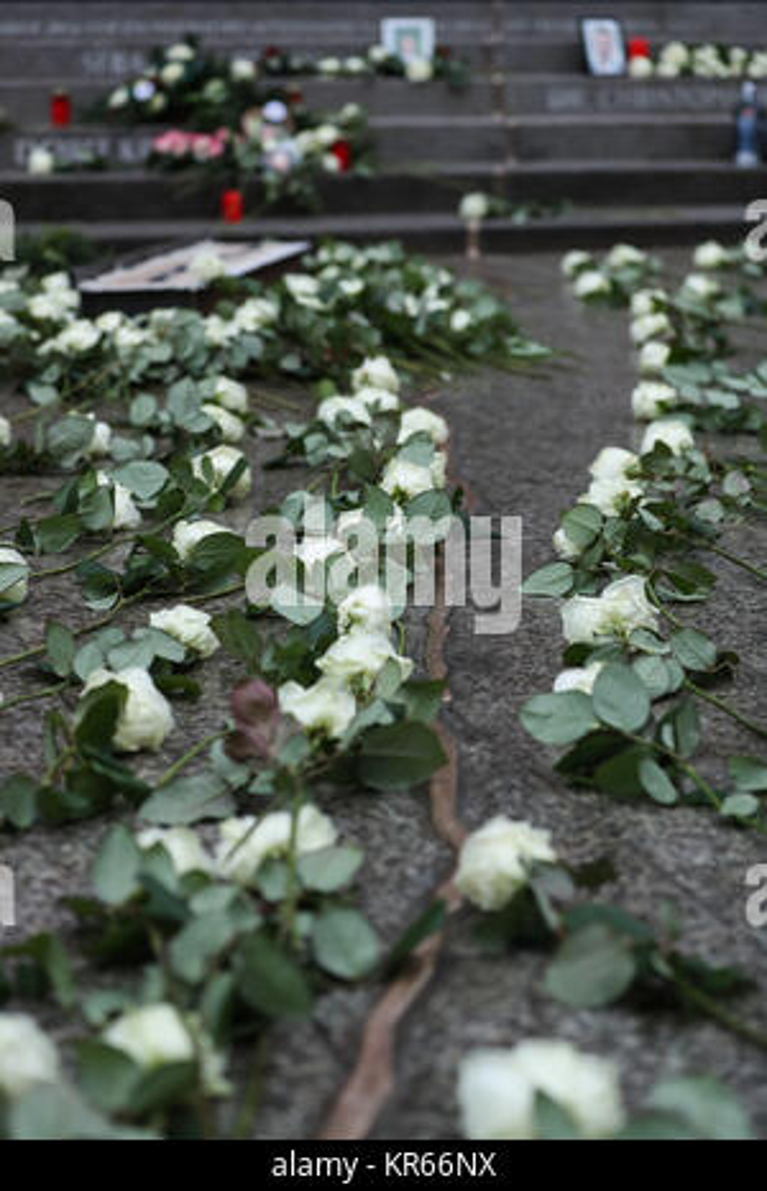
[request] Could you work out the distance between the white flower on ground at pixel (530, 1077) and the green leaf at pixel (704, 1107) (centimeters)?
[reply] Straight line: 9.7 centimeters.
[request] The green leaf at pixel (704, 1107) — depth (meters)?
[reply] Roughly 1.239 meters.
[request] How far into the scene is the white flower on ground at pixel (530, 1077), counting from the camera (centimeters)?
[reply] Close to 123.3 centimeters.
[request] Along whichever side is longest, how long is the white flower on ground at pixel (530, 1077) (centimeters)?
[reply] 8.8 centimeters end to end.
